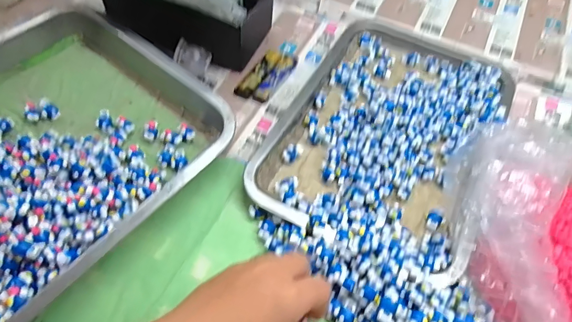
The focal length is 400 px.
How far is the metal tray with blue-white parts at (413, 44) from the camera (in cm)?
42.8
